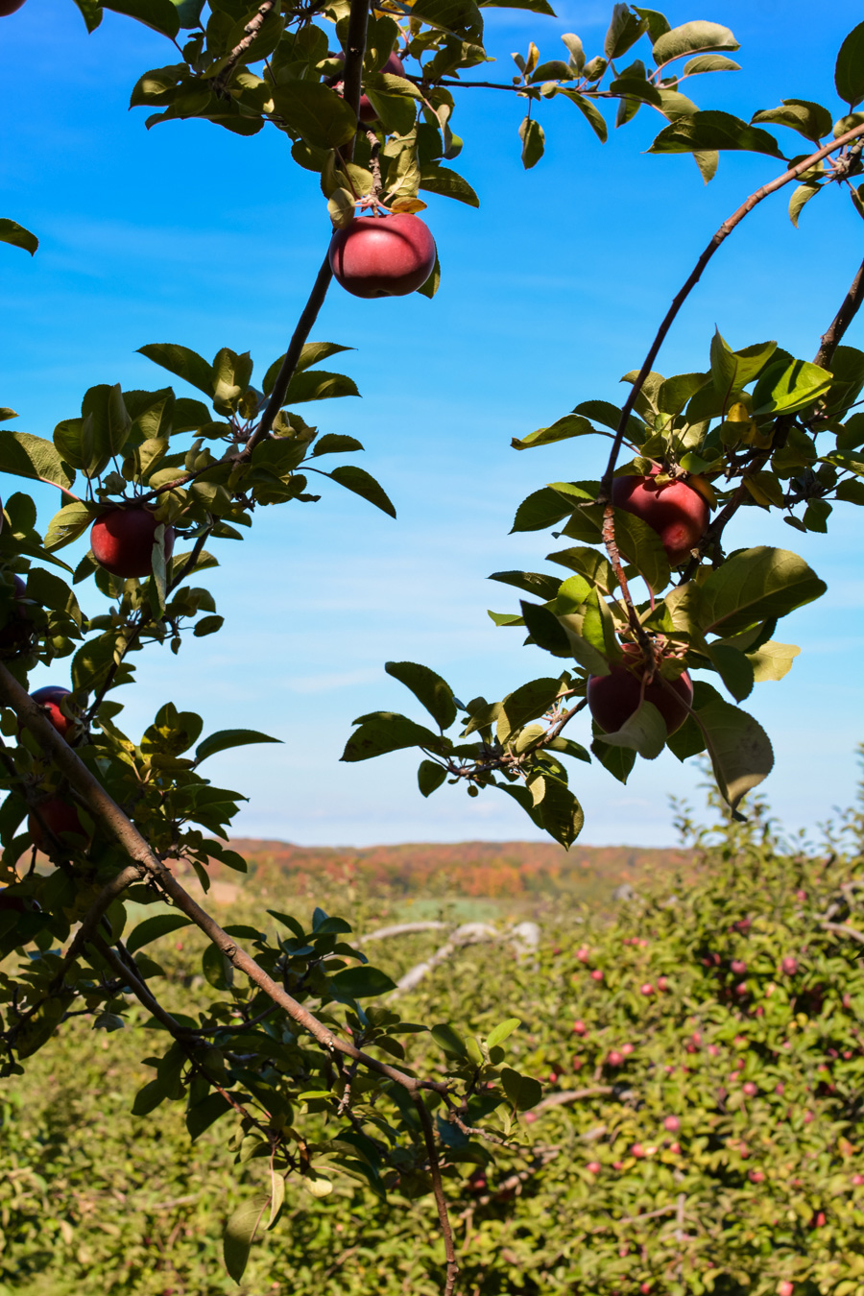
Q: Determine the physical width of the apple hanging from branch at (382, 255).
A: about 7.7 centimetres
Q: Tell me the actual length of the dark red apple in shade at (629, 696).
A: about 6.9 centimetres
Q: Quick check: how far is the green leaf at (714, 135) from the apple hanging from branch at (382, 255)?
A: about 26.4 centimetres
Q: I'm curious how long the green leaf at (714, 135) is.
A: about 8.5 centimetres
Q: Range to the green leaf at (714, 135)?
A: about 98.1 centimetres
